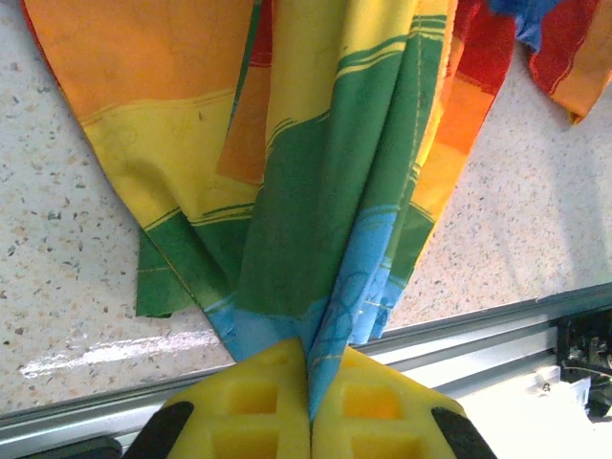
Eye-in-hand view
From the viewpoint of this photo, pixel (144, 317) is 18.9 cm away.
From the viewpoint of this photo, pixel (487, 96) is 28.4 cm away.
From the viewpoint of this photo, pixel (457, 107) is 27.5 cm away.
